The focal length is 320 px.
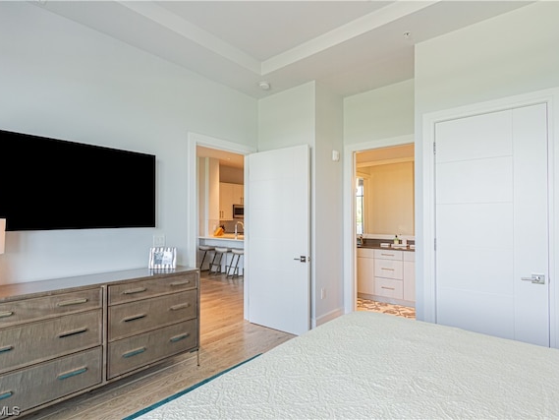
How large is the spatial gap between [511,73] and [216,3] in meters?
2.30

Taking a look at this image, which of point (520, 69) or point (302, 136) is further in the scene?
point (302, 136)

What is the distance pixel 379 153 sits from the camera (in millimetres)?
5242

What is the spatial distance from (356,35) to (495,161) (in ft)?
4.98

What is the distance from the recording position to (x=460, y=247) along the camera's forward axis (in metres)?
2.58

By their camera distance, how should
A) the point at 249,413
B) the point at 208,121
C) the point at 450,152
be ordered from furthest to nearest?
the point at 208,121, the point at 450,152, the point at 249,413

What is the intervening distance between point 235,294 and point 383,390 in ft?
14.3

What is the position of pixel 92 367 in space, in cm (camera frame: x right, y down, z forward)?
(-128, 108, 213)

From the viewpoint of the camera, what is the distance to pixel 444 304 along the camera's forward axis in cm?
264

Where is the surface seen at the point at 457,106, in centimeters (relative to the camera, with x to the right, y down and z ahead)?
(144, -83, 261)

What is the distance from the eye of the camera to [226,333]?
357 centimetres

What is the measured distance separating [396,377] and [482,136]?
2.05 m

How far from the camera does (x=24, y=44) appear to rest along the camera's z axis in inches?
86.5

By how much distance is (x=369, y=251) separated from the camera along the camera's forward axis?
5043 millimetres

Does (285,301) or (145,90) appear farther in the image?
(285,301)

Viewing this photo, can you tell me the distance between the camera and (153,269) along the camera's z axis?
2742 millimetres

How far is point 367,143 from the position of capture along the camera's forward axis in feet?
12.9

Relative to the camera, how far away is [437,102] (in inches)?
107

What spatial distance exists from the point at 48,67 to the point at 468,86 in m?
3.24

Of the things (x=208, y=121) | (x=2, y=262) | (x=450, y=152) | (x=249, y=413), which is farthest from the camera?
(x=208, y=121)

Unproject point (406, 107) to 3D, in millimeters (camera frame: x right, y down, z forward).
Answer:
(1441, -1164, 3656)

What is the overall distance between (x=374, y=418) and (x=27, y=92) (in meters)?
2.85

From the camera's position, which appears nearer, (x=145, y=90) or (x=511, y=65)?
(x=511, y=65)
